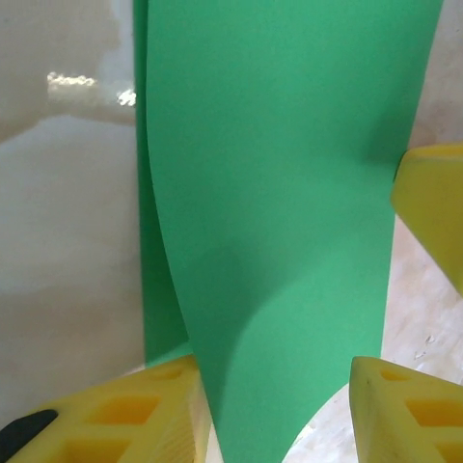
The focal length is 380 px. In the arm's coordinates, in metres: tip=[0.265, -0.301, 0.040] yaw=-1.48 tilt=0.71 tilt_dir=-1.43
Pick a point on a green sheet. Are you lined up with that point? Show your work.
Green sheet: pixel (283, 101)
Where the gripper would land if lowered straight down: (229, 325)
Offset right in the picture ~ 0.021 m
Offset up in the picture ~ 0.061 m
Picture right, in the arm's axes = (cos(yaw), sin(yaw)) = (cos(-1.48), sin(-1.48)) = (0.091, -0.996)
Picture up, in the arm's axes = (-sin(yaw), cos(yaw)) = (0.996, 0.091)
Move = offset right * picture right + offset up * picture up = 0.021 * (0.091, -0.996) + 0.061 * (0.996, 0.091) = (0.063, -0.015) m
Goal = tip + move = (0.265, -0.301) + (0.063, -0.015) = (0.328, -0.316) m
Distance to move = sqrt(0.063**2 + (-0.015)**2) = 0.065 m
Lined up (within 0.02 m)? 0.065 >= 0.02, so no
